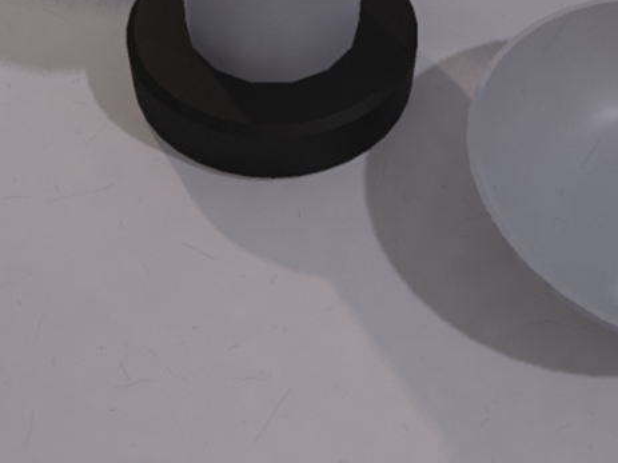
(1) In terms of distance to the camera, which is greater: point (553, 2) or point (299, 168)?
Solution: point (553, 2)
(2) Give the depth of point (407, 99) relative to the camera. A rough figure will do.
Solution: approximately 48 cm
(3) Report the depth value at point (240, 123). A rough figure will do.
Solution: approximately 43 cm
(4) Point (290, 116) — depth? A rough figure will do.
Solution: approximately 44 cm
